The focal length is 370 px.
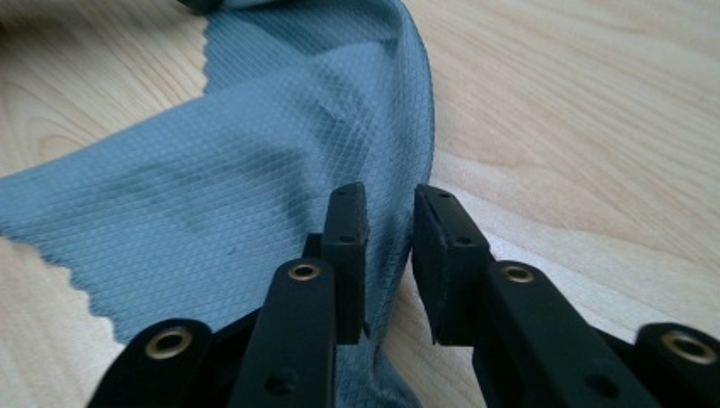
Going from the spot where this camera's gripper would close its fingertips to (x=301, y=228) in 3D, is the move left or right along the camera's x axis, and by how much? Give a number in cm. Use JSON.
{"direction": "left", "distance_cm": 2.9}

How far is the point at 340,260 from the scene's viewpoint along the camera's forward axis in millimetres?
76

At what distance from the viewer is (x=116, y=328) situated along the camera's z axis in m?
0.111

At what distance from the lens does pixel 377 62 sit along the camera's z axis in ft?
0.545

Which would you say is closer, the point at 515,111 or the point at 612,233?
the point at 612,233

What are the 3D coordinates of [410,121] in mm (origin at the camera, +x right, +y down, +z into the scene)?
(20, -32, 142)

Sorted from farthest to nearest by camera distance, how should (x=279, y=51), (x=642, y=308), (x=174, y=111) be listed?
(x=279, y=51) > (x=174, y=111) > (x=642, y=308)

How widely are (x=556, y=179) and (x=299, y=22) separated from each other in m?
0.135

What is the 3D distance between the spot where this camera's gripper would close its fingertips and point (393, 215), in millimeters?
8

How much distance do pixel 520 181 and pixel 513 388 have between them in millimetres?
95

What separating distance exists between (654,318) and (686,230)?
37mm

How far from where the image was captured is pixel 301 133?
14.8 centimetres

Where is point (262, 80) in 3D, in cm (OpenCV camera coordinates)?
(-4.4, -5.5, 16.6)

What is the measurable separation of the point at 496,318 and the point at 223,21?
19.0 centimetres

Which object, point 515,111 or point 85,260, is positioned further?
point 515,111

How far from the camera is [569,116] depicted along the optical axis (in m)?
0.152

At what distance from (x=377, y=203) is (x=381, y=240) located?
0.055 ft

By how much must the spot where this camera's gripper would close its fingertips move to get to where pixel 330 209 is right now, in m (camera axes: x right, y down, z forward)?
(-0.016, -0.005, -0.023)

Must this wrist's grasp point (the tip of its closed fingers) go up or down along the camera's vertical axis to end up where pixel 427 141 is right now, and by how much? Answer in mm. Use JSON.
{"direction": "up", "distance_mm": 29}

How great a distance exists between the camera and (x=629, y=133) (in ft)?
0.482

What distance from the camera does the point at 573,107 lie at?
154 millimetres

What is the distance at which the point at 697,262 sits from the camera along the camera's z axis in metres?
0.123

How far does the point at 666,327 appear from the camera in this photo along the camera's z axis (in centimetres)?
5.9

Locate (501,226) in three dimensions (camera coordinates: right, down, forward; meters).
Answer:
(0.051, 0.008, 0.131)

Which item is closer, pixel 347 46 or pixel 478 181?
pixel 478 181

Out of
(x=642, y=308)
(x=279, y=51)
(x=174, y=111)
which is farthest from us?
(x=279, y=51)

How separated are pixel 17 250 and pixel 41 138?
60mm
